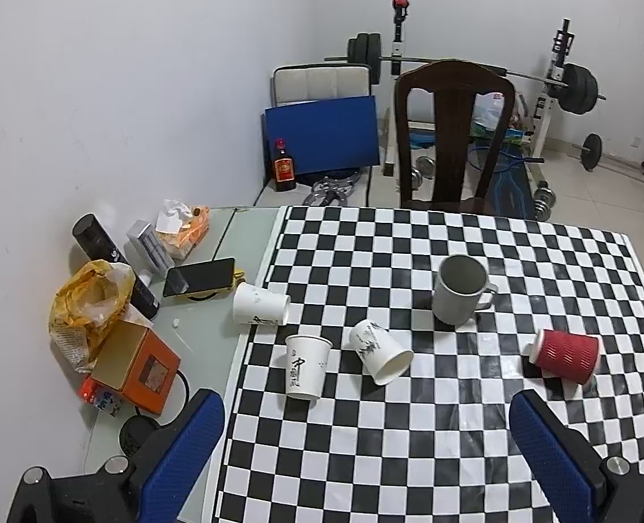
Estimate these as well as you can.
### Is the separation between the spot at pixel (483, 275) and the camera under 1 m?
yes

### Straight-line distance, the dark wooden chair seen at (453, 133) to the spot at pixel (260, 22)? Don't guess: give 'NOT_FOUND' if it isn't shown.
about 0.876 m

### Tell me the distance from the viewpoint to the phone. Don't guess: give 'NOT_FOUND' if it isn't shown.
about 0.838 m

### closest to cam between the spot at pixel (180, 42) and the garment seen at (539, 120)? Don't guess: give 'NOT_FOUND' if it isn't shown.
NOT_FOUND

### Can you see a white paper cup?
yes

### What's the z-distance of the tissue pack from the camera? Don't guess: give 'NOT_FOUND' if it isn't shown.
about 0.882 m

